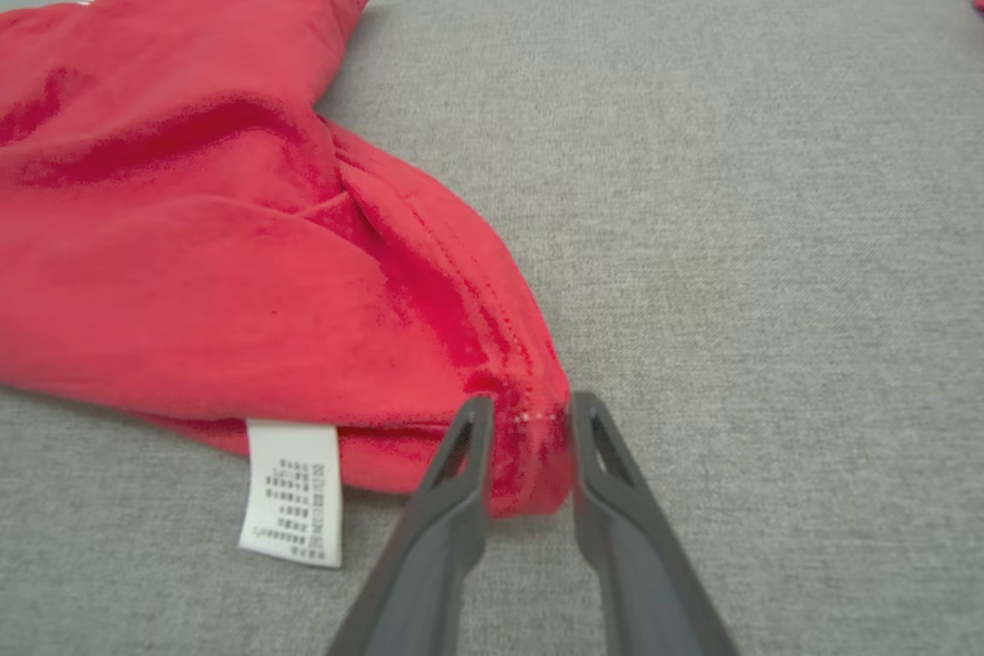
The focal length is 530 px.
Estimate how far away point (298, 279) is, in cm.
13.1
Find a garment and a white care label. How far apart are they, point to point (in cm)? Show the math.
Garment: at (118, 232), depth ≈ 14.4 cm
White care label: at (292, 525), depth ≈ 11.5 cm
Offset in the image plane ≈ 9.3 cm
Depth offset = 14.4 - 11.5 = 2.9 cm
Straight-line distance = sqrt(offset in the image plane^2 + depth offset^2) = sqrt(9.3^2 + 2.9^2) = 9.7 cm
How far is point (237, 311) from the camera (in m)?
0.129
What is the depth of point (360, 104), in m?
0.216
